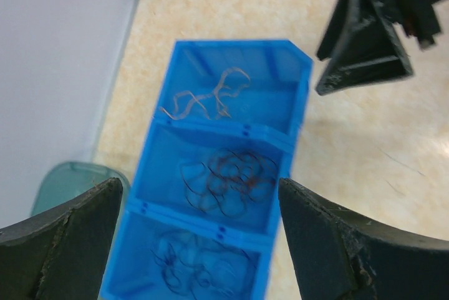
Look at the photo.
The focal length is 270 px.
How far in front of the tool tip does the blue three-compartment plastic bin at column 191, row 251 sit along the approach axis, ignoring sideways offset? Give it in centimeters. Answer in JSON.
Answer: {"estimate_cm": 9.6}
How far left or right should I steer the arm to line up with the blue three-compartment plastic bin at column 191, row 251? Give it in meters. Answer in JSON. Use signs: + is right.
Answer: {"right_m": -0.014}
